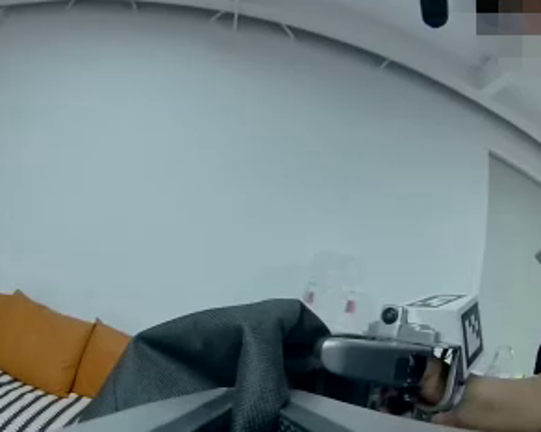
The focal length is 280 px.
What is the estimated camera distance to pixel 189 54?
1582 mm

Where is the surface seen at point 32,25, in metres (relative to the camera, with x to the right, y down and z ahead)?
(-1.757, -1.534, 1.516)

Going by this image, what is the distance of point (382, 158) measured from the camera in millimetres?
1607

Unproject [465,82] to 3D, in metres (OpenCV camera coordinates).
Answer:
(1.292, -0.908, 1.607)

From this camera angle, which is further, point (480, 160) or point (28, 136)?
point (480, 160)

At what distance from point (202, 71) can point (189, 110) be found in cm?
28.0

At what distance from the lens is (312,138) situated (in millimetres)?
1568

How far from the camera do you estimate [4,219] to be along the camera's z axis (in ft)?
4.064

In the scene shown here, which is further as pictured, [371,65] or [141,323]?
[371,65]

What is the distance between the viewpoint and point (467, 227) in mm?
1607

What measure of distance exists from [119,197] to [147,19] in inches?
49.59

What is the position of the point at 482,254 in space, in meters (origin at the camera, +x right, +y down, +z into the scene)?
(1.383, 0.218, 1.585)

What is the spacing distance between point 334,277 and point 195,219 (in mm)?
742

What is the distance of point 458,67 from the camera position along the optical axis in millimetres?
1618

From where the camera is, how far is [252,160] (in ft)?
4.905

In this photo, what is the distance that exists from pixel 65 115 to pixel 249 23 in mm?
1291

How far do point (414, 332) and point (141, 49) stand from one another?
1998mm

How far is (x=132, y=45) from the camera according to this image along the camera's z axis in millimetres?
1553

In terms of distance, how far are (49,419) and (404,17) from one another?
2.673 metres

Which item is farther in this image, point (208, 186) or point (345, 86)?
point (345, 86)

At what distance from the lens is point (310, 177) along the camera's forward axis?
152.0 centimetres
